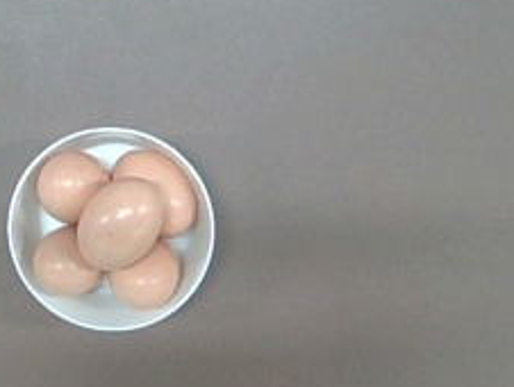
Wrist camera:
If a sorter got both items wrong, which would it have put in the 'large' bin: the egg at <119, 226> or the bowl at <98, 308>?
Answer: the egg
Comparing the bowl at <98, 308> with the egg at <119, 226>, is it an error to call the bowl at <98, 308> the smaller one?
Answer: yes
Which way does the bowl at <98, 308> travel if it's shoved inward, toward the photo's middle, right or left?
Answer: right
